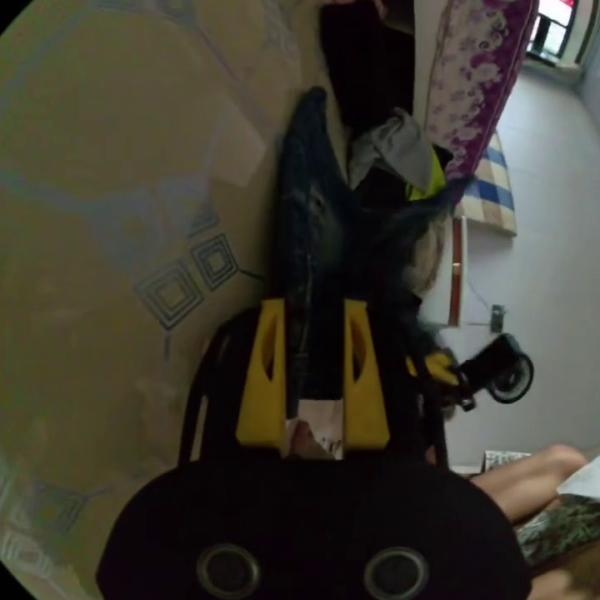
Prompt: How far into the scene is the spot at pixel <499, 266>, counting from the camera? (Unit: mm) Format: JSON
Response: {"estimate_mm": 1171}

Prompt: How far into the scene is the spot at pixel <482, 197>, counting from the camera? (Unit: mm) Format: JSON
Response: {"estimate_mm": 1113}

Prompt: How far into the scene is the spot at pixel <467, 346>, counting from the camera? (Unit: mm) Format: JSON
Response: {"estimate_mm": 1231}

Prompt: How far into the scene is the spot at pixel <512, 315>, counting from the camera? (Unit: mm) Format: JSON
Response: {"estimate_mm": 1140}

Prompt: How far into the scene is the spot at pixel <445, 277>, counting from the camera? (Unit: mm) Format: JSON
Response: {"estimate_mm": 974}

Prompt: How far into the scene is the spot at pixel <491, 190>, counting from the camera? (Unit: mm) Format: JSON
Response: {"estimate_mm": 1101}

